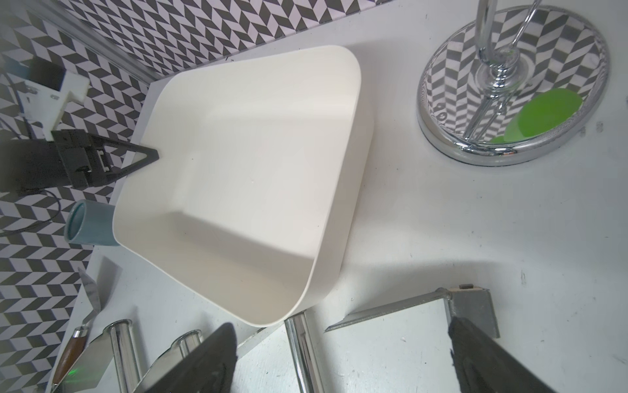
The camera is separated from the spot at [90, 233] by 399mm.
The estimated depth of the spot at [276, 273] from the camera is 266mm.
The extra depth of the spot at [171, 187] over the spot at [487, 340] is 319mm.
Along the camera's viewing axis, the spot at [545, 348] is 163mm out.
The distance separating the spot at [91, 243] and the spot at [276, 273] is roughly 410mm.
When the spot at [91, 243] and the spot at [468, 260] are compared by distance to the camera, the closer is the spot at [468, 260].
